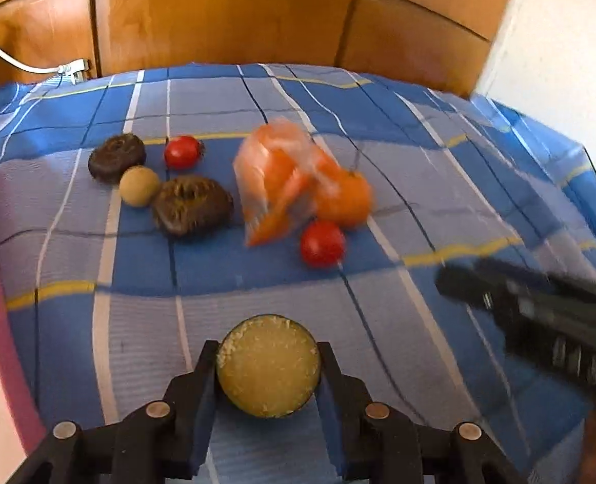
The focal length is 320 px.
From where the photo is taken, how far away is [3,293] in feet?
0.374

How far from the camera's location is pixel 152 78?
1.097 ft

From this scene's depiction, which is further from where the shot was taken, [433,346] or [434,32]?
[434,32]

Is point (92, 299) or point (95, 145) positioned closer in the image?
point (92, 299)

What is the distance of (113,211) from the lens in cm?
17.9

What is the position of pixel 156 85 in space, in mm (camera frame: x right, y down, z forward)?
(-164, -193, 319)

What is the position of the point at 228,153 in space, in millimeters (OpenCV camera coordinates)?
(-55, -73, 245)

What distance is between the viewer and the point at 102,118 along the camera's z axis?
0.255 meters

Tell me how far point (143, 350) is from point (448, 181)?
0.308 metres

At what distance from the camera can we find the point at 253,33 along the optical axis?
40.3 centimetres

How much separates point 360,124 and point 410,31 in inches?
12.97

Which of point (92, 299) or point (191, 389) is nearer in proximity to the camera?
point (191, 389)

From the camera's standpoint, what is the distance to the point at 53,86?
301 mm

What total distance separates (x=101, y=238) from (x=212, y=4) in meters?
0.388

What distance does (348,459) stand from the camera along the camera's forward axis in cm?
6.1

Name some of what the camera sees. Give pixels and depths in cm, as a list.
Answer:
- small tan round fruit [139,185]: 17.8 cm
- blue checked bedspread [397,141]: 32.8 cm

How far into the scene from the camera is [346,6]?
1.338 ft

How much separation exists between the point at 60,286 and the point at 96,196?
84mm
